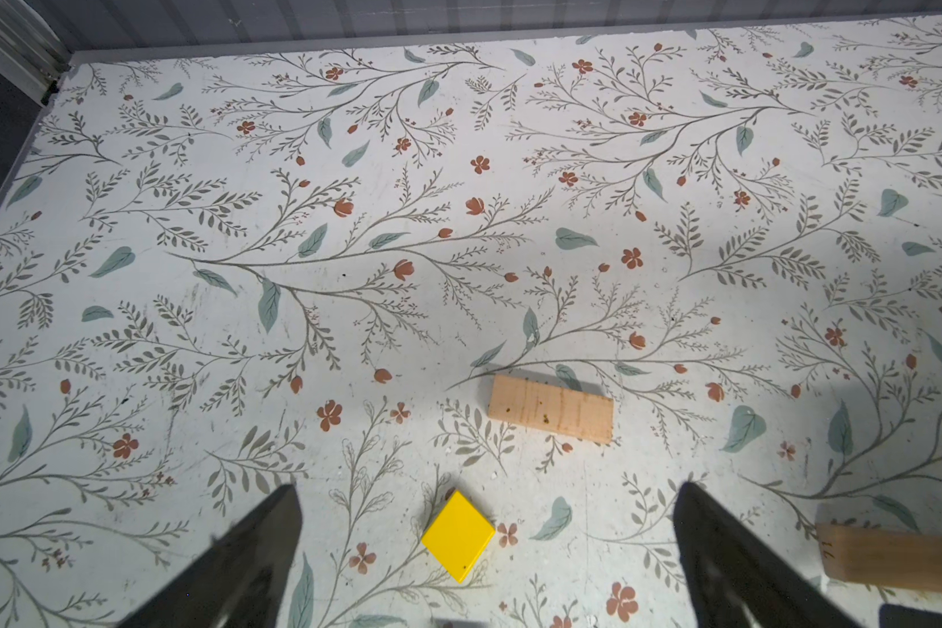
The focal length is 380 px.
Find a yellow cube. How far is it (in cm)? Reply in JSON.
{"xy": [457, 538], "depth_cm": 20.9}
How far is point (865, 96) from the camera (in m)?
0.350
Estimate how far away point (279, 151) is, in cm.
33.3
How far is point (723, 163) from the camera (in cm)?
32.3
